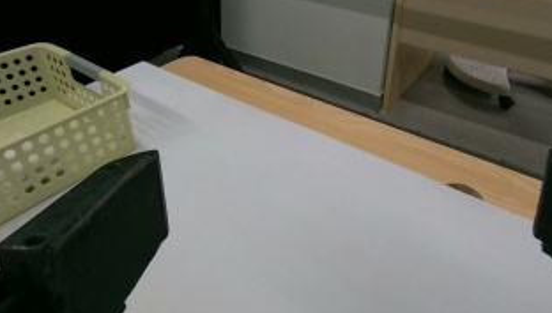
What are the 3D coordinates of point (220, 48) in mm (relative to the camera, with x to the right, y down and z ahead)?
(-226, -444, 1584)

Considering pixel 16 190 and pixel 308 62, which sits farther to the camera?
pixel 308 62

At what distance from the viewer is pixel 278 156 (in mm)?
458

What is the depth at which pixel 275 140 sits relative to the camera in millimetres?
483

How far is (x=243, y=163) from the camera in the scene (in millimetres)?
452

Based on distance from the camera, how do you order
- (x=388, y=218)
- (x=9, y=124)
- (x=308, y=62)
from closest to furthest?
1. (x=388, y=218)
2. (x=9, y=124)
3. (x=308, y=62)

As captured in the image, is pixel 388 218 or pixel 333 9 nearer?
pixel 388 218

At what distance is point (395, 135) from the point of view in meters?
0.512

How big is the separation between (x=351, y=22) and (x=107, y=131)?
1.242m

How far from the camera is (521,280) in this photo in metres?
0.311

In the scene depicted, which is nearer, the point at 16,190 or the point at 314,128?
the point at 16,190

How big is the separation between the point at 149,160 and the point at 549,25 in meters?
1.387

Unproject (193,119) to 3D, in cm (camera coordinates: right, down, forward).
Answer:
(-11.0, -5.1, 53.1)

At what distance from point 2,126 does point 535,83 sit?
2.014 metres

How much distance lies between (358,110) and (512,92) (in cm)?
74.5

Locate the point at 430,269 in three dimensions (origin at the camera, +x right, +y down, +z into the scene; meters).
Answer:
(0.134, 0.098, 0.327)

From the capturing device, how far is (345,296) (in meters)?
0.314

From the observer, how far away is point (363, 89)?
1.609 meters

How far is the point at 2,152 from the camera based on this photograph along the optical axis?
36.5 cm

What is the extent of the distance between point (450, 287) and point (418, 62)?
1605mm

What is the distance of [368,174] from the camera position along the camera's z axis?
1.395 feet

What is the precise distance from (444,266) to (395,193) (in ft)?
0.306

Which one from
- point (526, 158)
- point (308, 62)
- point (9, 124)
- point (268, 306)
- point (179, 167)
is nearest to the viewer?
point (268, 306)
